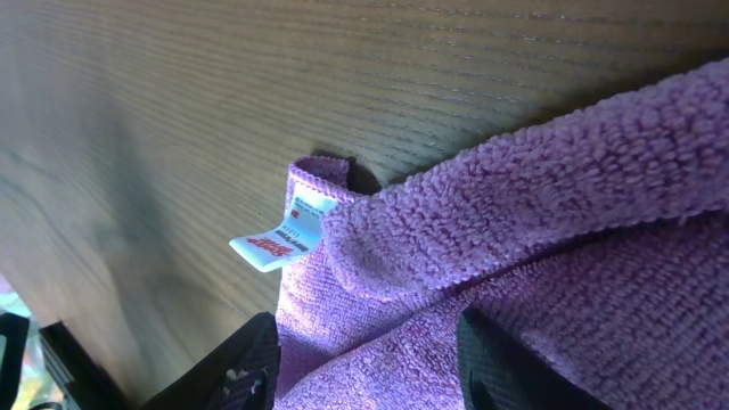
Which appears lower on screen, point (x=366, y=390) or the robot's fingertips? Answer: point (x=366, y=390)
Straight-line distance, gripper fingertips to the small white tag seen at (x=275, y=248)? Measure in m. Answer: ~0.049 meters
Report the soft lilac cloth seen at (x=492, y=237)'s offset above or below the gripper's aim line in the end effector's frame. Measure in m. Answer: up by 0.026 meters
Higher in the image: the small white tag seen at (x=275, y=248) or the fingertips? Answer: the small white tag seen at (x=275, y=248)
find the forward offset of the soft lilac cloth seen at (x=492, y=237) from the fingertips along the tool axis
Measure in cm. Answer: ~0.7 centimeters
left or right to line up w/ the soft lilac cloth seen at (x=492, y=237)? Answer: right
